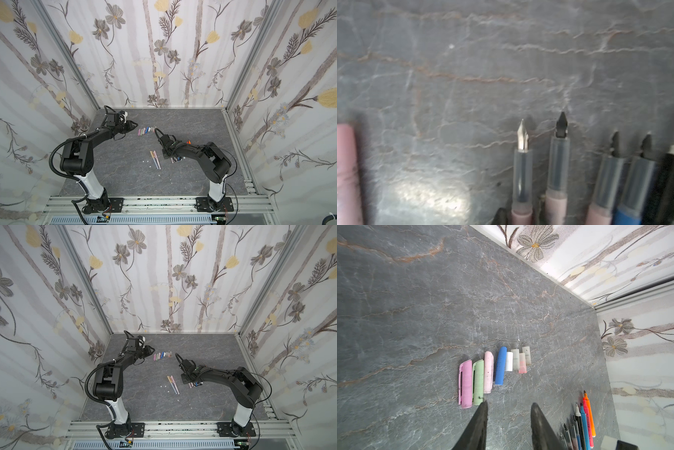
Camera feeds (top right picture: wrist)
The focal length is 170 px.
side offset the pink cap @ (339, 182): left 8.9 centimeters
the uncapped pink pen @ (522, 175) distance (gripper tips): 2.4 centimeters
